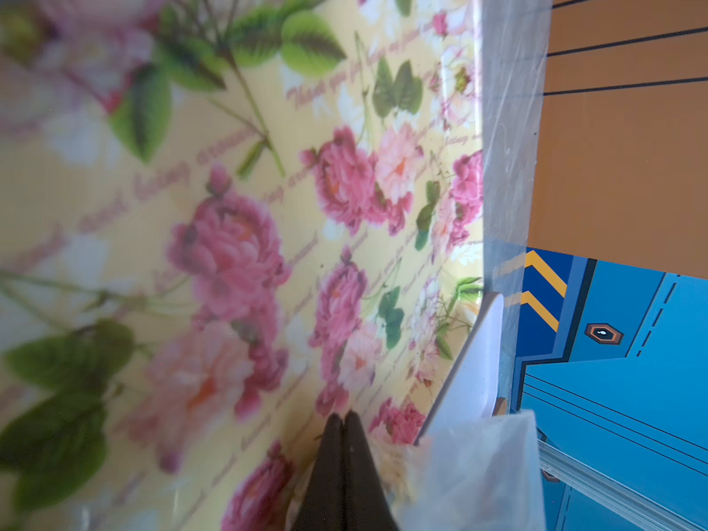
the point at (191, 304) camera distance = 7.3 centimetres
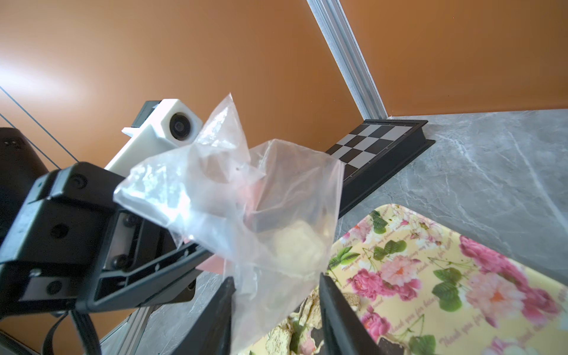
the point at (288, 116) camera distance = 50.3 centimetres
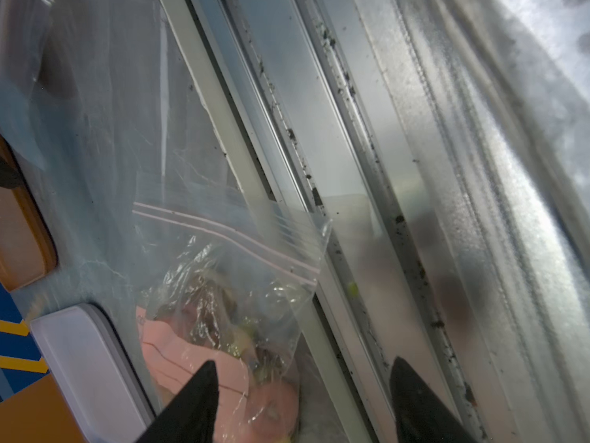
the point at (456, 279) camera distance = 9.3 centimetres
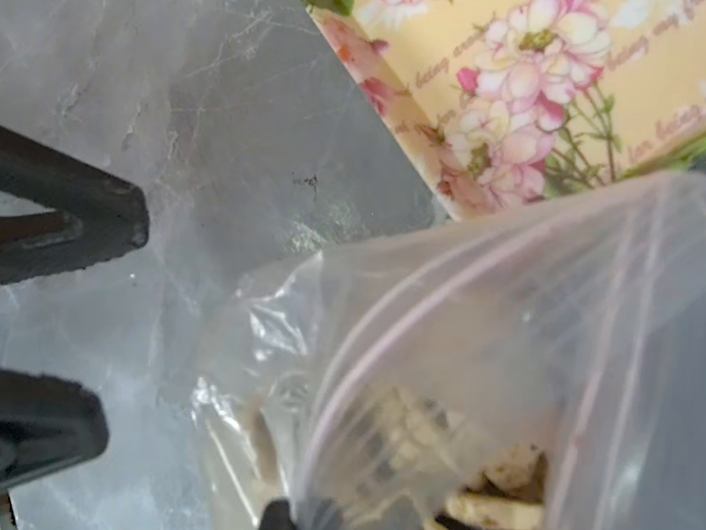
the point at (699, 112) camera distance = 18.3 centimetres
